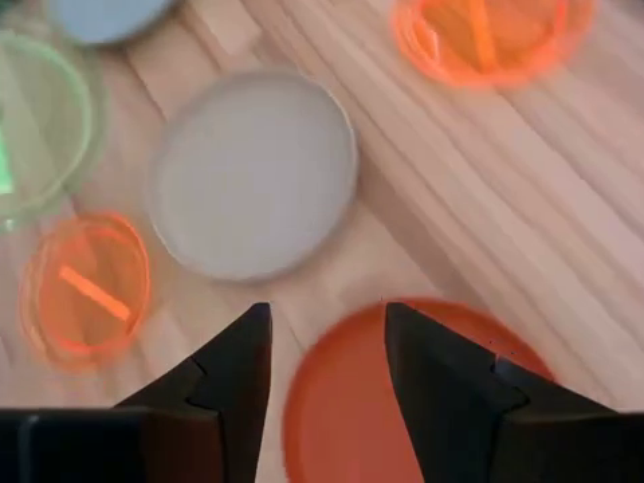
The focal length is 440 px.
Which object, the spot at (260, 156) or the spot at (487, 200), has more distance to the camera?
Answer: The spot at (260, 156).
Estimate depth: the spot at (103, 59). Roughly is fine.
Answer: Roughly 489 millimetres.
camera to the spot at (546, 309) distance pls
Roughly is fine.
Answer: Roughly 328 millimetres.
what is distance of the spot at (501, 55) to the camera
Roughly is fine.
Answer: Roughly 373 millimetres.
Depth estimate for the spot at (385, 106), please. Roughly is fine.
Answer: Roughly 393 millimetres.
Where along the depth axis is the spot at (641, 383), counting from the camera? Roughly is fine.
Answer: Roughly 305 millimetres.
